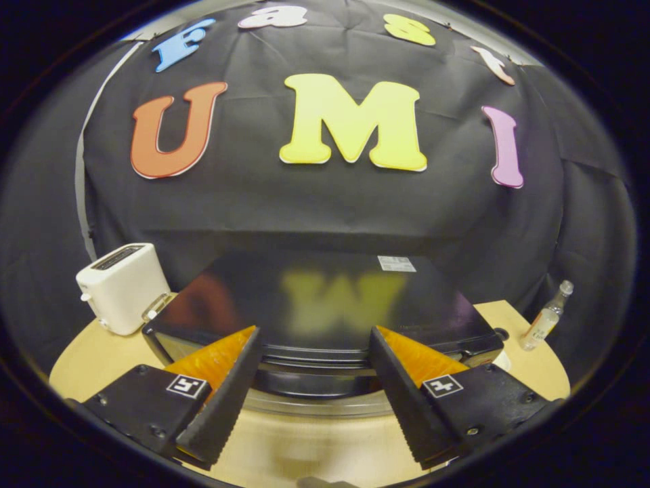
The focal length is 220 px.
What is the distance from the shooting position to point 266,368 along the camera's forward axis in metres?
0.129

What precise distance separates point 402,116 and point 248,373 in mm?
612

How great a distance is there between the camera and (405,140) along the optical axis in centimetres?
44.9

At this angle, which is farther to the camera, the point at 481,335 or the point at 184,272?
the point at 184,272

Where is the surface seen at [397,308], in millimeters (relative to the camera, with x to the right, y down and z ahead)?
(70, 70, 193)

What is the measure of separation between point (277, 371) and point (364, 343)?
6.9 cm

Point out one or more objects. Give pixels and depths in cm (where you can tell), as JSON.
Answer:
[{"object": "white pop-up toaster", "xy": [123, 286]}, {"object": "small clear bottle", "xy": [546, 316]}, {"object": "black toaster oven", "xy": [318, 305], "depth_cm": 19.6}, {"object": "wooden table", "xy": [88, 359]}]

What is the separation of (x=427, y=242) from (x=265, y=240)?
1.307 ft

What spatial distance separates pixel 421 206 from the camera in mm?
488

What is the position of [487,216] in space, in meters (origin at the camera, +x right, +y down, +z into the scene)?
(0.465, -0.092, 0.489)

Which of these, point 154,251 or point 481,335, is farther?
point 154,251

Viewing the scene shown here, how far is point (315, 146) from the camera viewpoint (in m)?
0.450

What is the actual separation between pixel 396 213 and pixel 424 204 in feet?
0.262

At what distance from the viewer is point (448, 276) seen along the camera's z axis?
543 millimetres

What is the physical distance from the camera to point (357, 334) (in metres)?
0.158

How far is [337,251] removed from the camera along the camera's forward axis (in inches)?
19.96

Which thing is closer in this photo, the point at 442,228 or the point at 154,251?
the point at 154,251

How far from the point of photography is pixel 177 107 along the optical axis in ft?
1.187
